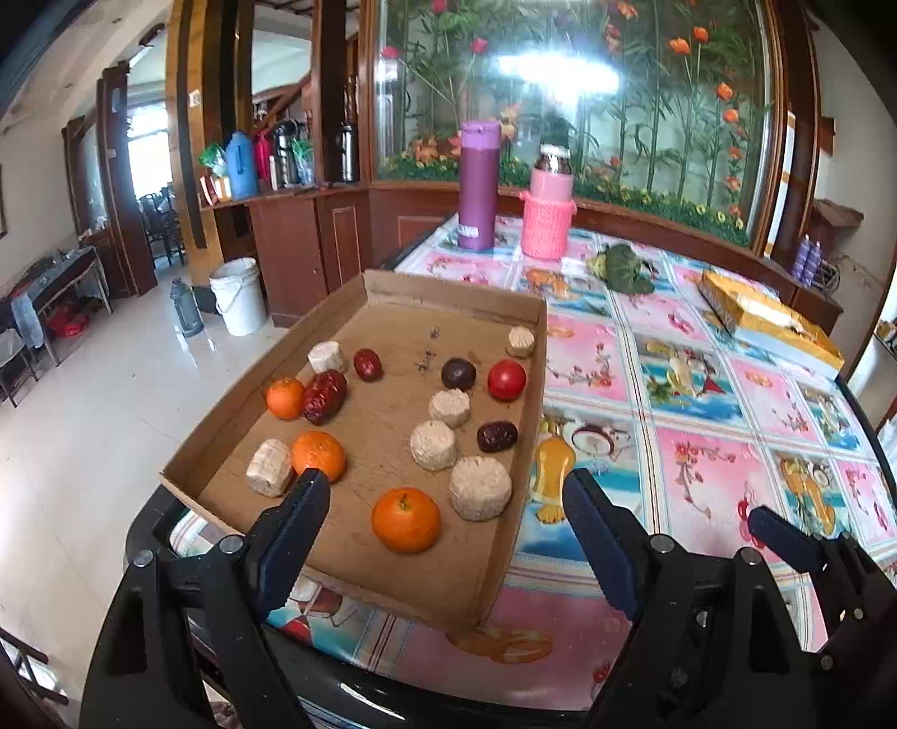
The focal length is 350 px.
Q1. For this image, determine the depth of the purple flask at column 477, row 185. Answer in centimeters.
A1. 47.8

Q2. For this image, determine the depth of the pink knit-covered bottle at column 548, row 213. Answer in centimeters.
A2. 46.7

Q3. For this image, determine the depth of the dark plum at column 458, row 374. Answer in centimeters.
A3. 26.3

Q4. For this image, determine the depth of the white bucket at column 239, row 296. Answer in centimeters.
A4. 157.9

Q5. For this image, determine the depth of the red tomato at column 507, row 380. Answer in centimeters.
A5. 25.4

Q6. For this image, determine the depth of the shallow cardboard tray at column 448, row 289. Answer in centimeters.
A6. 35.6

